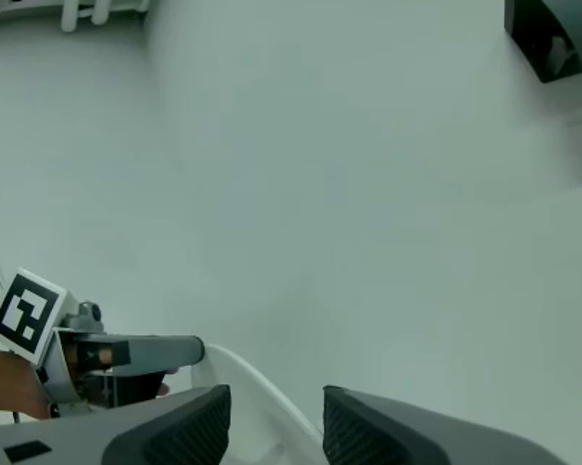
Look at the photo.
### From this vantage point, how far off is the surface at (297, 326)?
About 58.0 cm from the camera.

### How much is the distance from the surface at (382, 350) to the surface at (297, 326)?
Around 25.2 cm, point to point.

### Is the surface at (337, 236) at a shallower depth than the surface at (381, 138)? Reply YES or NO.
NO

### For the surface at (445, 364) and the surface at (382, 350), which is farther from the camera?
Probably the surface at (382, 350).

